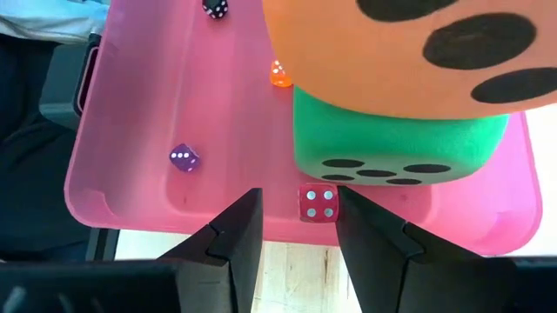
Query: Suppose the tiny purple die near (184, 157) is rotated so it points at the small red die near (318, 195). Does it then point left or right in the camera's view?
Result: right
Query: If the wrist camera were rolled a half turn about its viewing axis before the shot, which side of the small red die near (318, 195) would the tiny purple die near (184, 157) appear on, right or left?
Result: right
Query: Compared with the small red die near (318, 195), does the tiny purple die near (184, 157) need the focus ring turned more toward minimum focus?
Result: no
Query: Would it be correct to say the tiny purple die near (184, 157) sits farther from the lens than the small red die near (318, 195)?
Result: yes
